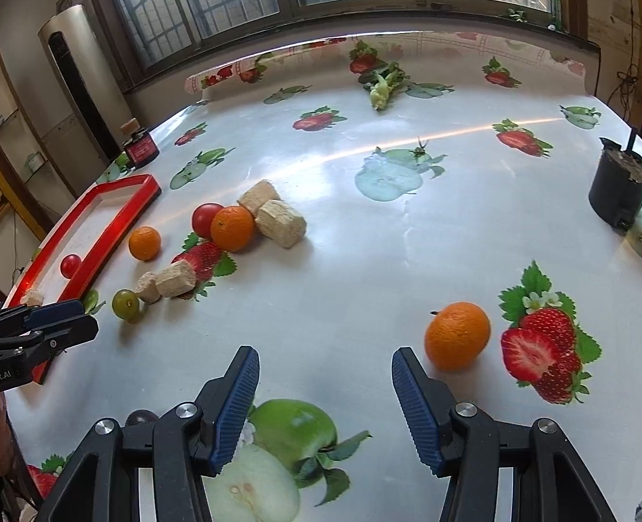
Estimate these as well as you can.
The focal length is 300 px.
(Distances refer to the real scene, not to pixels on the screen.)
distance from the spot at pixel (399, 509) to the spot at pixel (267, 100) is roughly 608 mm
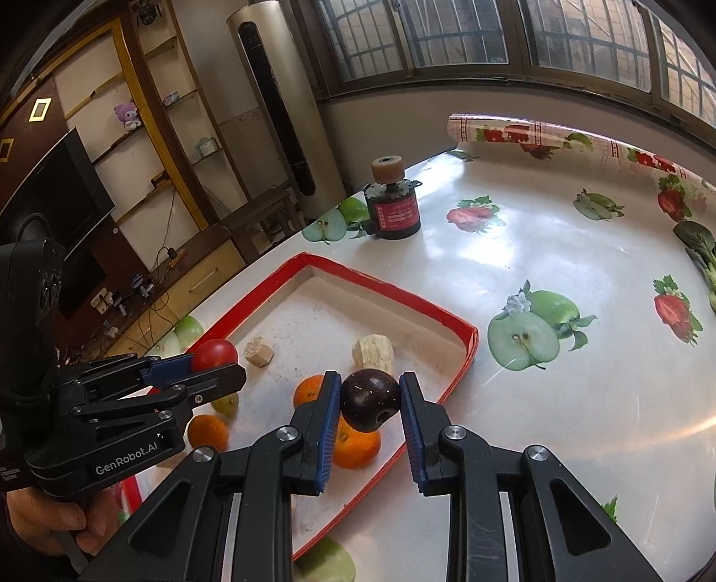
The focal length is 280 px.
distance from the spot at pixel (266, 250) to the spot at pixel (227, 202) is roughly 495 mm
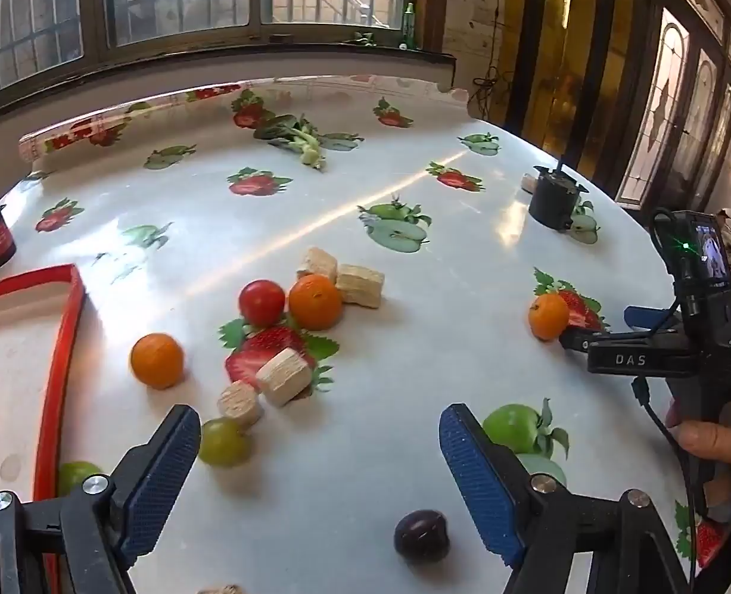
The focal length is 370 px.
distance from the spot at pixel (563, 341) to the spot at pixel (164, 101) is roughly 610 mm
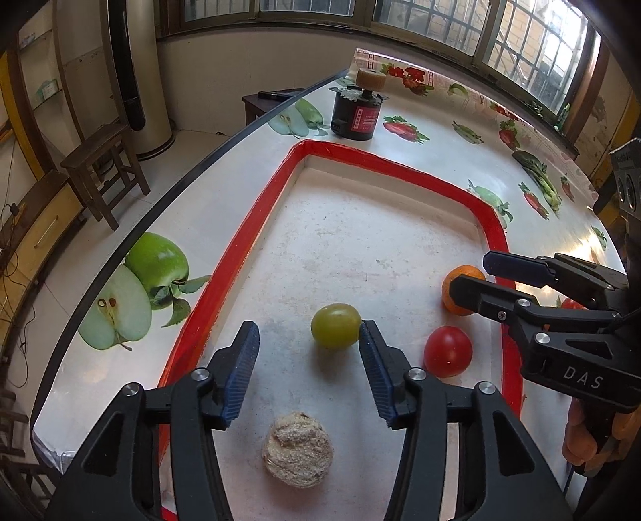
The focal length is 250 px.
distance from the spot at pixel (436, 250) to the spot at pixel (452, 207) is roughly 63 mm
